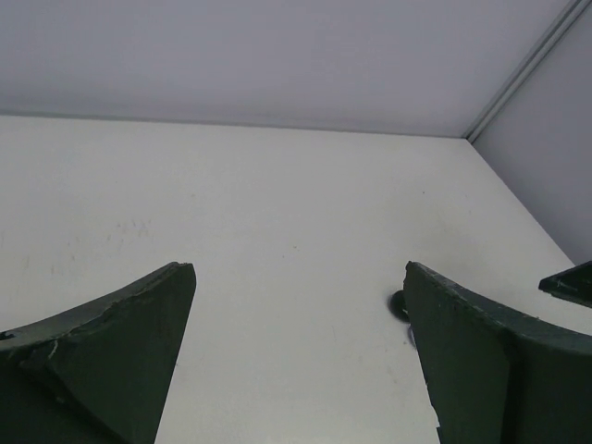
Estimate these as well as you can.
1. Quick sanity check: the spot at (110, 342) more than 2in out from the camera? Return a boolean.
True
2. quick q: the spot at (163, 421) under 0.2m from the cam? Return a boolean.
False
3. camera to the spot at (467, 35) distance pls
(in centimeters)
73.1cm.
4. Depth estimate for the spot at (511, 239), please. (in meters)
0.742m.
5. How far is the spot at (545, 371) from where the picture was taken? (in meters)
0.062m.
